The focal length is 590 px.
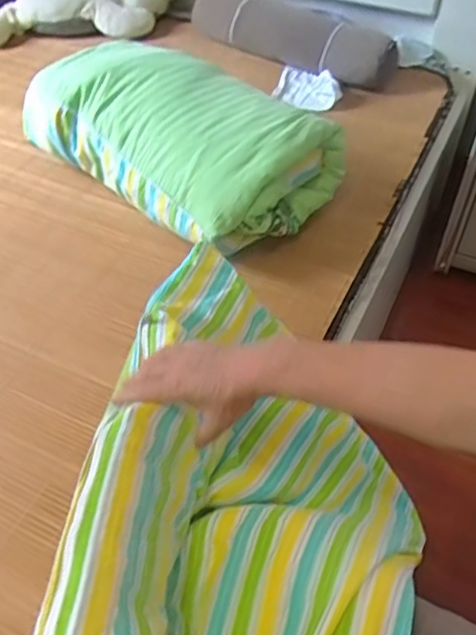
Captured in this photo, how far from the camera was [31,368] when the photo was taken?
82.8 cm

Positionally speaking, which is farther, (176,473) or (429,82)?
(429,82)

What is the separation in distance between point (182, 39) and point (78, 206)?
1.762 feet

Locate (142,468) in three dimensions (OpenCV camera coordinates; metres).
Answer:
(-0.081, 0.128, 0.497)

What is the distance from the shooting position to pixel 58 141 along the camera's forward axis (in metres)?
1.041

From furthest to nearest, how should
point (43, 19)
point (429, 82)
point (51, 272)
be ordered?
point (43, 19)
point (429, 82)
point (51, 272)

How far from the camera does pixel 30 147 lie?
1.152 metres

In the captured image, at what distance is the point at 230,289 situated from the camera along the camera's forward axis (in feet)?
2.383

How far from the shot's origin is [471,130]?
1448 mm

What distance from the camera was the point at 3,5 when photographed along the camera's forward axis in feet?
4.923

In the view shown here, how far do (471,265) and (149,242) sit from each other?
2.673 feet

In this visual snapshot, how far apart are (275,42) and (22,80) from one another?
22.47 inches

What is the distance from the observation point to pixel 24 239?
1003 millimetres

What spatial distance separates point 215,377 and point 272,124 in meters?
0.509

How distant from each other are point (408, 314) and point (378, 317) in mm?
102

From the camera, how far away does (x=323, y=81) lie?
1248 mm

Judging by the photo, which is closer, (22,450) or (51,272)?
(22,450)

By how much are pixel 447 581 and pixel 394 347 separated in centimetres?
76.0

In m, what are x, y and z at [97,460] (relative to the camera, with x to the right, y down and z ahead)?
(-0.116, 0.118, 0.484)

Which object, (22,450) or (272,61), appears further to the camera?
(272,61)

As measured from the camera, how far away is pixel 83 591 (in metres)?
0.385

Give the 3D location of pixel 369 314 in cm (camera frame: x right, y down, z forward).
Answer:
(32.4, -0.8, 145.4)

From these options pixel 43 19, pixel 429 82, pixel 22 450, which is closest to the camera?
pixel 22 450
